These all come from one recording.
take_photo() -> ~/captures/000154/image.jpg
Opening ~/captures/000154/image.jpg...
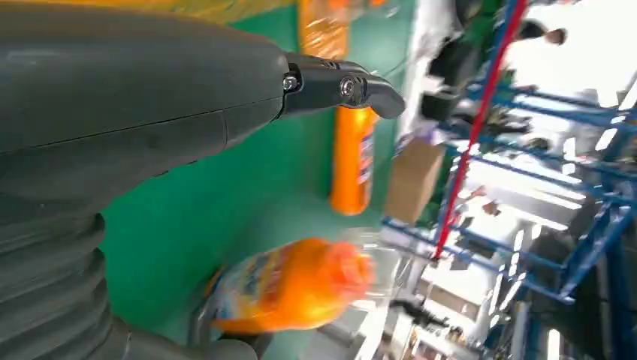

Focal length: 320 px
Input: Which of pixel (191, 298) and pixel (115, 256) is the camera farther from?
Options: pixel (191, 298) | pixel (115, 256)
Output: pixel (191, 298)
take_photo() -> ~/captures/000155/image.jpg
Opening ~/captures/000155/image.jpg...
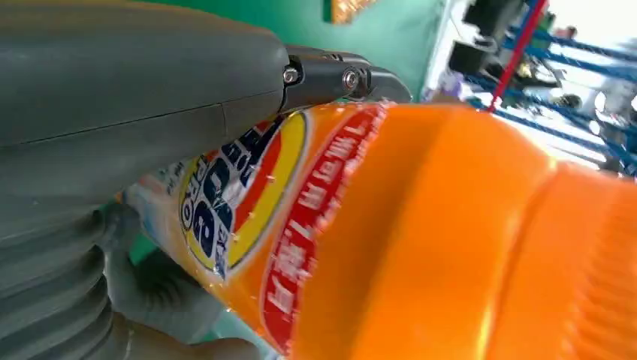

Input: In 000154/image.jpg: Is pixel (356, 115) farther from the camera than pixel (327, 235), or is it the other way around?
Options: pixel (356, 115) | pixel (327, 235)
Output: pixel (327, 235)
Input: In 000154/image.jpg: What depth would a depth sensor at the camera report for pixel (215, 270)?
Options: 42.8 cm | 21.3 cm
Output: 42.8 cm
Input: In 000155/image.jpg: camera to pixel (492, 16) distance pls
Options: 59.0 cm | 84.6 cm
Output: 84.6 cm
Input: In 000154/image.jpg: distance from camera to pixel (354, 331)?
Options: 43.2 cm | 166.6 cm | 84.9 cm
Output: 166.6 cm
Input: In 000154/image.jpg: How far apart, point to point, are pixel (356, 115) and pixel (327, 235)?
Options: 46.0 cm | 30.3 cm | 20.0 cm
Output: 30.3 cm
